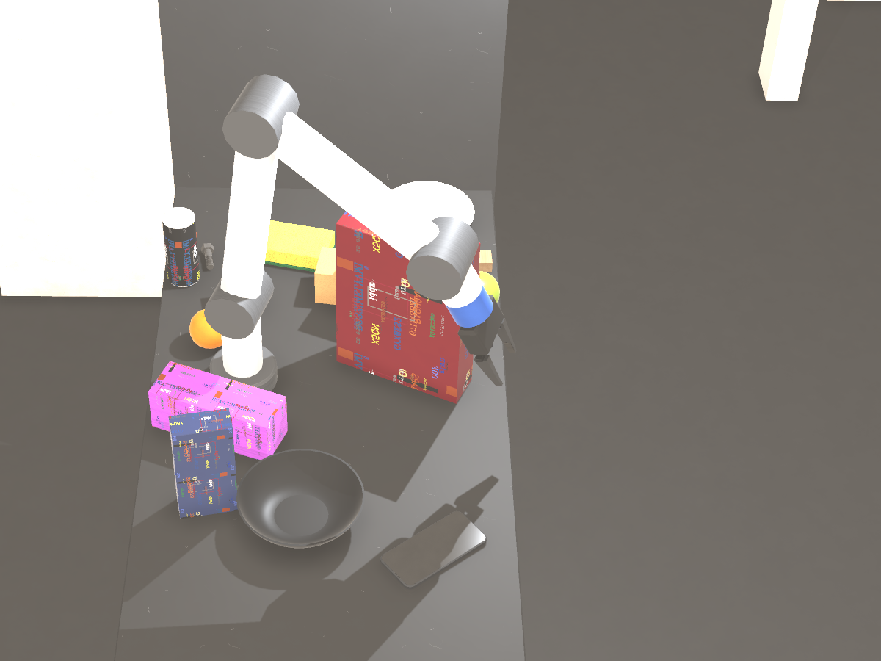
distance camera to the bowl at (300, 498):
262cm.
the sponge at (296, 245) depth from viewpoint:
297cm.
lens-to-block at (485, 261) distance:
298cm.
farther of the spot at (578, 145) and the spot at (183, 266):
The spot at (578, 145).
the spot at (700, 87) distance from lens:
495cm.
depth order the spot at (29, 151) vs the box at (216, 392) - farther:
The spot at (29, 151).
